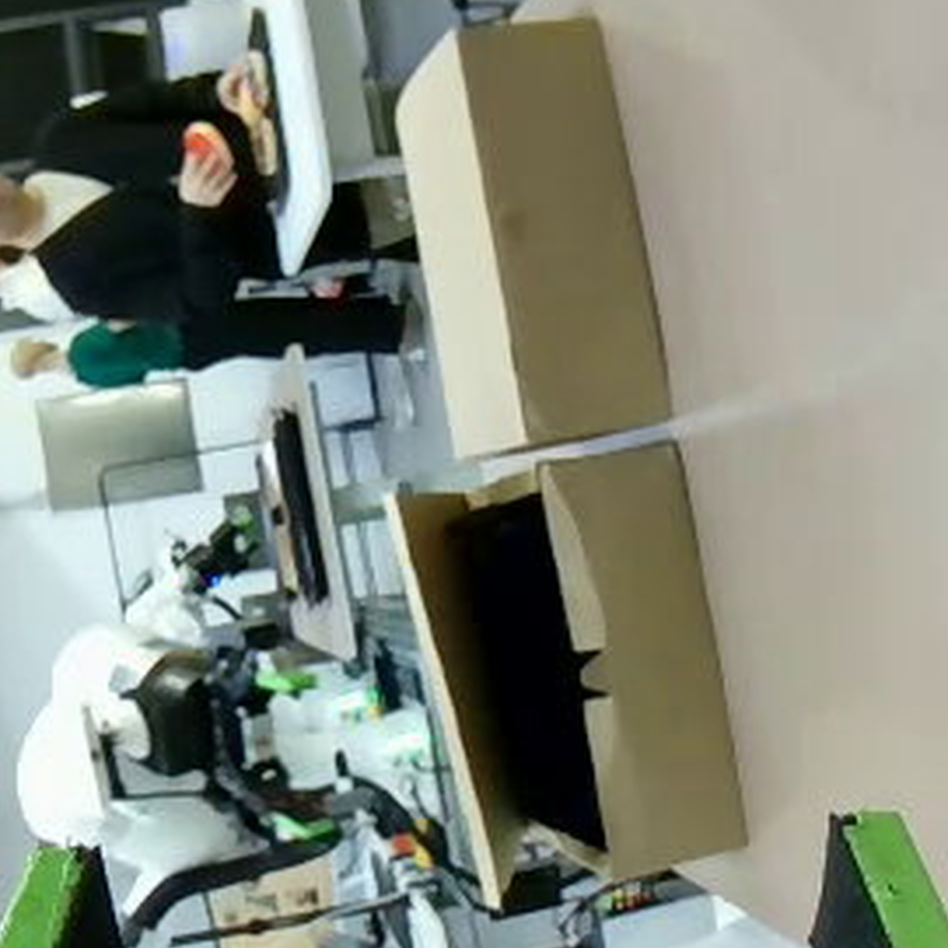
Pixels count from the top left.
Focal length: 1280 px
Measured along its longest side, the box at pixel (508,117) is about 23.8 centimeters.
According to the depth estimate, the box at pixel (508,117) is 68.8 centimeters from the camera.
